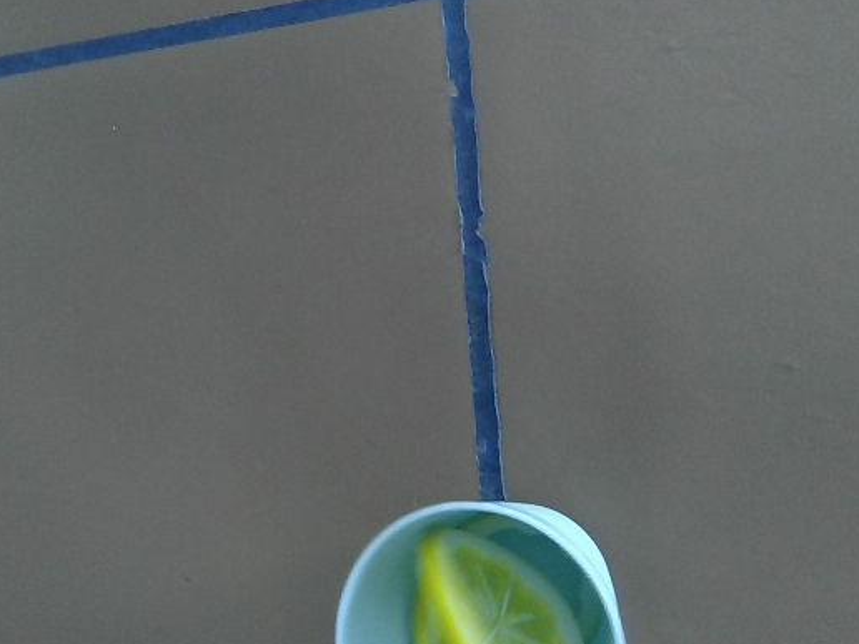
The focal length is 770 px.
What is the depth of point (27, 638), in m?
0.322
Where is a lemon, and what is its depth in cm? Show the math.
Pixel: (496, 636)
Edges: (415, 632), (580, 632)
Apparent size = 580 − 415 = 165 px
Physical size ≈ 5.4 cm
Depth = focal length × physical size / apparent size = 770 × 5.4 / 165 = 25.2 cm
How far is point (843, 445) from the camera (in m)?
0.266
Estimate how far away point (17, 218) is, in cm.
34.2
